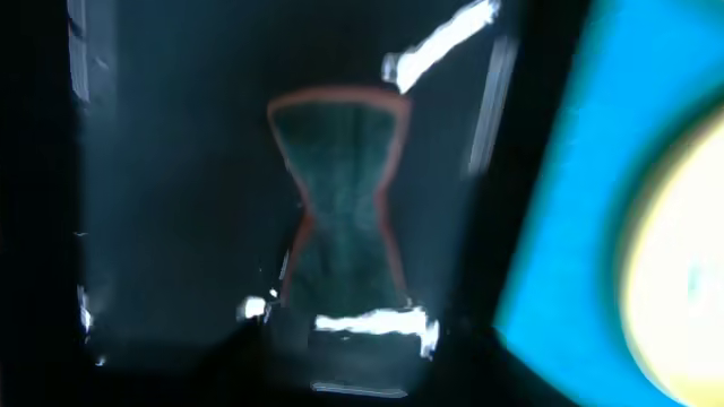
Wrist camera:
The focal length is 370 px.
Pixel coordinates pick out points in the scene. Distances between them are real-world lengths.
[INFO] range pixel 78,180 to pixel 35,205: 2.4 centimeters
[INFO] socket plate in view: false
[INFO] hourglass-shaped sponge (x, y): 341,192
